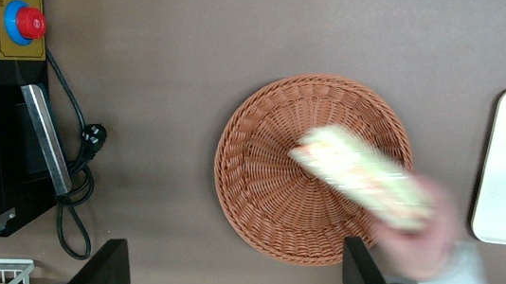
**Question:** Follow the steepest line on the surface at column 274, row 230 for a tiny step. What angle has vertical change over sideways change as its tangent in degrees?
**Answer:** Approx. 48°

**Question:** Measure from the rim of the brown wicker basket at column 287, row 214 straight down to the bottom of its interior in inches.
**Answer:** Approx. 1.9 in

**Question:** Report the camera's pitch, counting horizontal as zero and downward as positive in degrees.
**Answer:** Approx. 78°

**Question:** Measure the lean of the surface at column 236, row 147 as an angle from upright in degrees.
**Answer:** Approx. 30°

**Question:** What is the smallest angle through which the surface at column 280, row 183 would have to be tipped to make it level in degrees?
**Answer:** Approx. 3°

